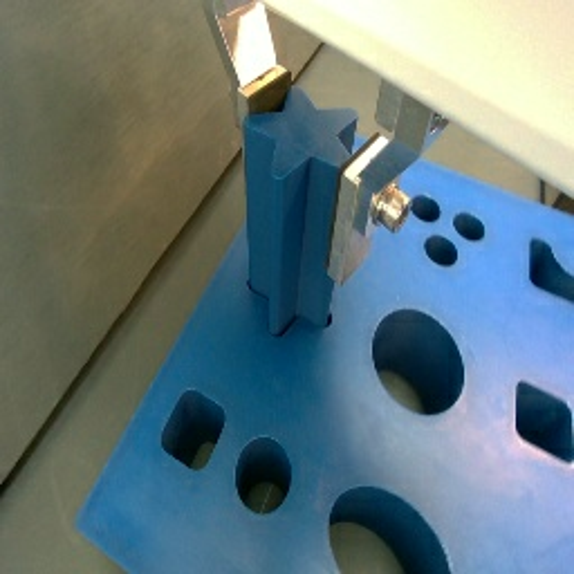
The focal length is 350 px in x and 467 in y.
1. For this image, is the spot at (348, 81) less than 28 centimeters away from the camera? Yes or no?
no
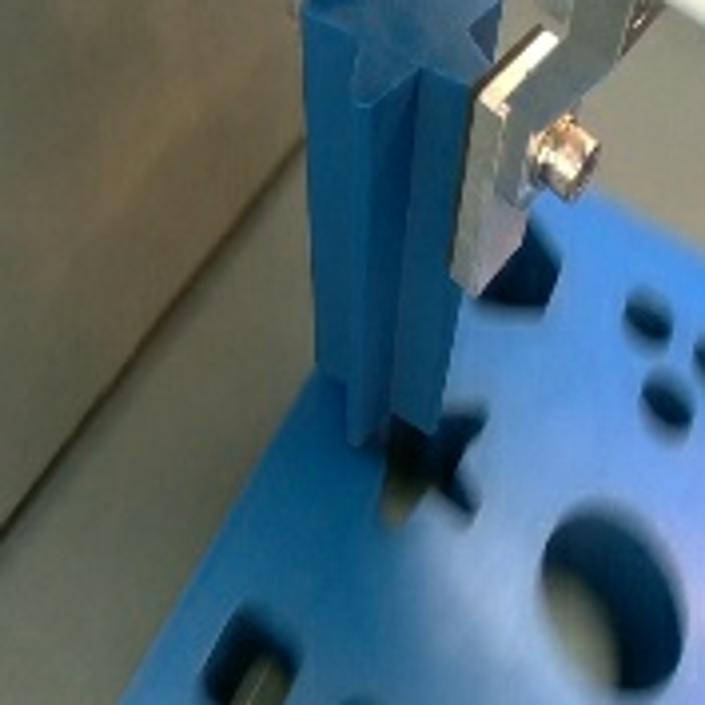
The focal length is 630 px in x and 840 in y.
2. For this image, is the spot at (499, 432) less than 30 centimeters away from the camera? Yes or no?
yes
